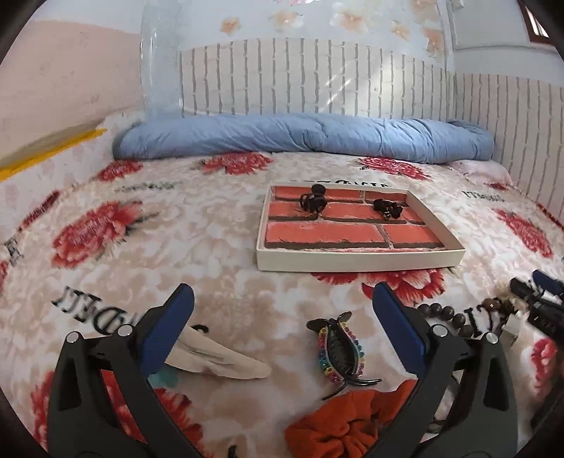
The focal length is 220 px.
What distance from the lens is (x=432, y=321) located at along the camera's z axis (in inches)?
7.74

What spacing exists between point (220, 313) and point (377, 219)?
33.0 cm

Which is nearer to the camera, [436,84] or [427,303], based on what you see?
[427,303]

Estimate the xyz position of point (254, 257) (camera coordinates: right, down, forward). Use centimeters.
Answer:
(-3.8, 4.7, 30.2)

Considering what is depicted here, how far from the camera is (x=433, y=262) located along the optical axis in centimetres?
26.7

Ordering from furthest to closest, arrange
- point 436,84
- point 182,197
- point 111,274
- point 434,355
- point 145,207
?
point 436,84
point 182,197
point 145,207
point 111,274
point 434,355

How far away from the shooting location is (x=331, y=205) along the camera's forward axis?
1.446 ft

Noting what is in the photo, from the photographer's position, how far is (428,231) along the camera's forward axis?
1.186 ft

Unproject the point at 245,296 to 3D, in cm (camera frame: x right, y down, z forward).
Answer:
(-4.2, 8.5, 24.3)

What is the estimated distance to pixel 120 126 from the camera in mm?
833

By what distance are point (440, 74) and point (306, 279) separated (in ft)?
5.42

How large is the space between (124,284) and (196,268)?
0.11 meters

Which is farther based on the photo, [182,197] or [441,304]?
[182,197]

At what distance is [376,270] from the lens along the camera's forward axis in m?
0.27

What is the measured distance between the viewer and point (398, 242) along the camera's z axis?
0.33 meters

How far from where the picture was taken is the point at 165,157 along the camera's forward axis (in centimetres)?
85.2

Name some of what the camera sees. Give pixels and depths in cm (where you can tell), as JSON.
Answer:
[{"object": "beige hair clip", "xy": [215, 360], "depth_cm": 15.8}, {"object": "white brick wall", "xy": [317, 77], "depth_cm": 103.9}, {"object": "orange scrunchie", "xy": [349, 423]}, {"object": "rolled blue duvet", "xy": [303, 135], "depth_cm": 81.9}, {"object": "shallow white tray", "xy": [356, 262], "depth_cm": 26.6}]

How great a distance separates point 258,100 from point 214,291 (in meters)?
1.19
